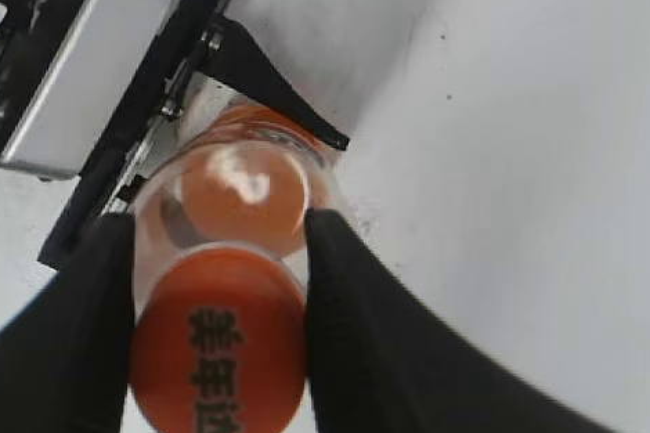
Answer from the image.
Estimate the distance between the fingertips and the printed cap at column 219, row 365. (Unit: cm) 2.0
